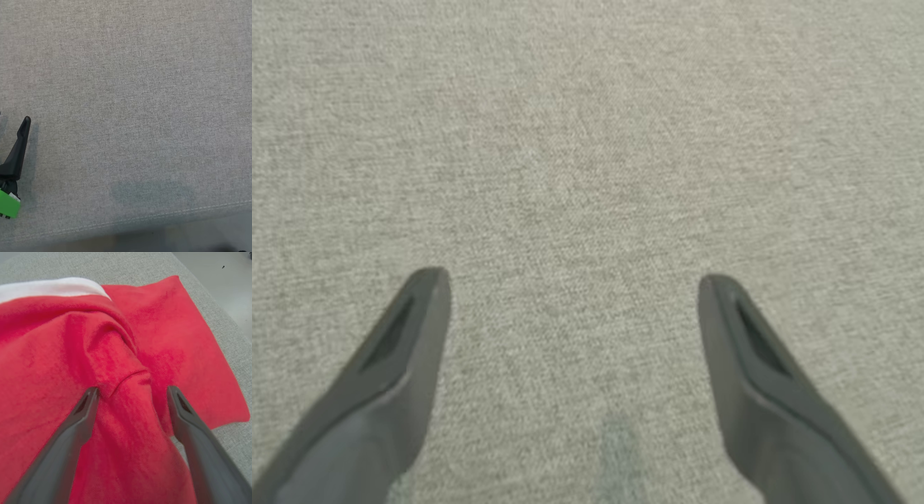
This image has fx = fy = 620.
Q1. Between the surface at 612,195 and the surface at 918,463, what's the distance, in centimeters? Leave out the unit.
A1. 9.8

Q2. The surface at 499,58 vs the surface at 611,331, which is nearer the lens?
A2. surface at 611,331

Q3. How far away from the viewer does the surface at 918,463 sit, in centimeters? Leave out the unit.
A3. 14.8

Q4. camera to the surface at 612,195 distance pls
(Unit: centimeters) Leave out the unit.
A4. 16.5

